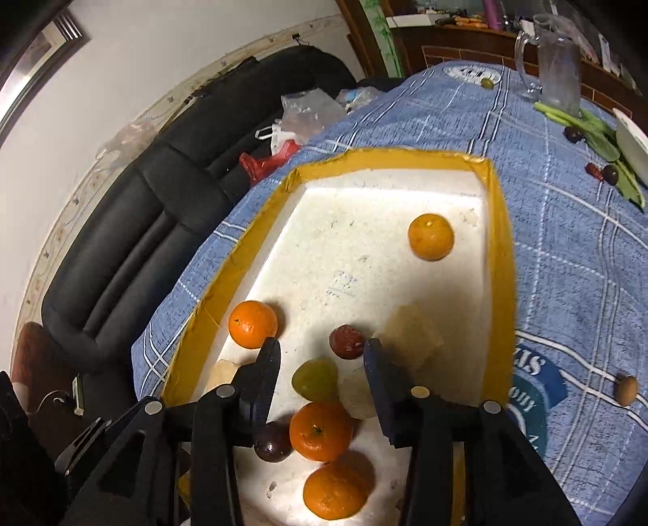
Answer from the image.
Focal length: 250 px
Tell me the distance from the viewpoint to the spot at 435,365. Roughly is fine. about 5 in
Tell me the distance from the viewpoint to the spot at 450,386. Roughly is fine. about 5 in
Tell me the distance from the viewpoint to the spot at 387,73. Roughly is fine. about 42 in
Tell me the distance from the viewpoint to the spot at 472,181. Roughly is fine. about 6 in
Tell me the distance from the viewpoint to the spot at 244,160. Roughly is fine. about 22 in
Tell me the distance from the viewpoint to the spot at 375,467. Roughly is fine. about 4 in
